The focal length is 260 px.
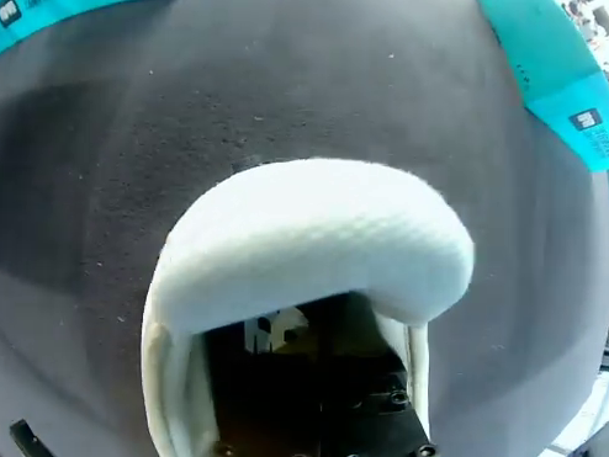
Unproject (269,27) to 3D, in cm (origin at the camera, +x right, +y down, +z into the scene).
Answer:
(-3.1, -15.3, 15.4)

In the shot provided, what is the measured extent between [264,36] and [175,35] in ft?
0.231

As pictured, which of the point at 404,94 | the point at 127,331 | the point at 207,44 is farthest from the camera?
the point at 404,94

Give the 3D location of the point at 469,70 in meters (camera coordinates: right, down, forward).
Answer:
(0.172, -0.173, 0.199)

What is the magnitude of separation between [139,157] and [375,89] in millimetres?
166

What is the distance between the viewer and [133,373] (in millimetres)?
115

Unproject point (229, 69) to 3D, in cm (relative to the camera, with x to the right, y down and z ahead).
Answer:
(-5.2, -10.5, 14.5)

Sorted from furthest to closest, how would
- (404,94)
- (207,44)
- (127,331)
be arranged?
(404,94) → (207,44) → (127,331)

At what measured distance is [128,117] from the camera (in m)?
0.128

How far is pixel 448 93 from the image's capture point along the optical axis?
18.5cm

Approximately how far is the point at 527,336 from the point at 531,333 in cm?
1.2

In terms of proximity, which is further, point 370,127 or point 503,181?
point 503,181

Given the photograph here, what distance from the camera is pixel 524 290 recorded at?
18.5cm

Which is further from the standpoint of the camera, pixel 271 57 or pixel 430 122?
pixel 430 122

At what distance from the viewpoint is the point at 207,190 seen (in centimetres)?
13.6

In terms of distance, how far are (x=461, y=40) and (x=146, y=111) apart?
0.333m

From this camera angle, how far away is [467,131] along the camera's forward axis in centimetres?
18.4

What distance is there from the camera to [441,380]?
15.5cm

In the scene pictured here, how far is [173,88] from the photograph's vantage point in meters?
0.136

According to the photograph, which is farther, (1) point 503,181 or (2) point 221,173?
(1) point 503,181

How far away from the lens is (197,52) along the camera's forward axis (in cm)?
14.1

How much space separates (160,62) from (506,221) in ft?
1.020

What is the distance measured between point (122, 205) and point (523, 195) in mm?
340
